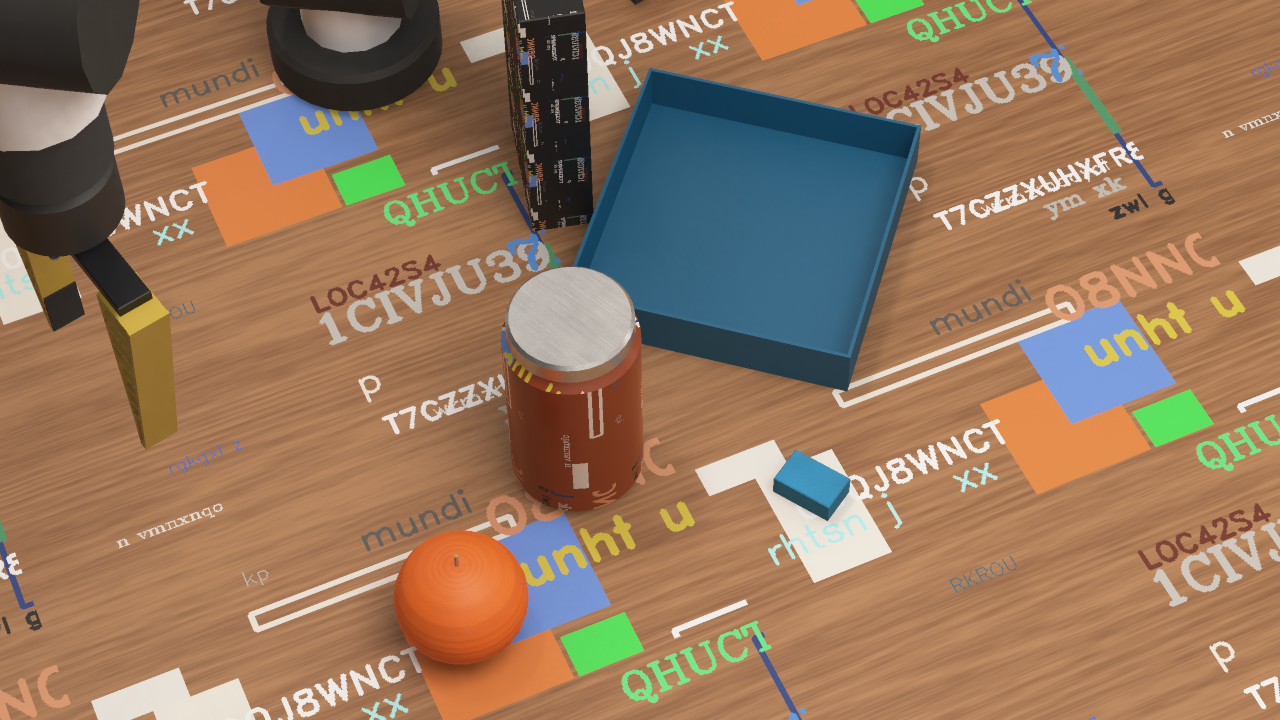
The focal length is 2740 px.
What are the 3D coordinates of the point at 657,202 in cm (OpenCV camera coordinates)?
(1.1, -10.1, 175.5)

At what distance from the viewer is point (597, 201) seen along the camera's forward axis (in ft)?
5.773

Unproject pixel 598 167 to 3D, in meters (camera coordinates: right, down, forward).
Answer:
(-0.027, -0.125, 1.776)

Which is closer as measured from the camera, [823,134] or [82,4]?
[82,4]

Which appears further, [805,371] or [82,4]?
[805,371]

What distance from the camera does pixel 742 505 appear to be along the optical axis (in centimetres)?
162.4

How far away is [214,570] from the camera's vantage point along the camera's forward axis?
5.257 feet

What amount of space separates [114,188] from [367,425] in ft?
1.556

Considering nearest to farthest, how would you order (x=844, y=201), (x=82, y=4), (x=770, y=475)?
(x=82, y=4)
(x=770, y=475)
(x=844, y=201)

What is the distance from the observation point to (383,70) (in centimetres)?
178.1

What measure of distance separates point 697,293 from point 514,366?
0.714 feet

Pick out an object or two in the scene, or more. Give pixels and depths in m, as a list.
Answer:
- tray (751, 224): 1.743 m
- block (811, 485): 1.613 m

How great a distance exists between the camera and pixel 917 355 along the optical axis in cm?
168.6

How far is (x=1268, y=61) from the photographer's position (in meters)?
1.822

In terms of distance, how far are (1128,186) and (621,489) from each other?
0.403 meters

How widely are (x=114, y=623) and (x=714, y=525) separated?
13.93 inches

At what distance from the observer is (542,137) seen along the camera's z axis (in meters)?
1.672

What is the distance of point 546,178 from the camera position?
5.592ft
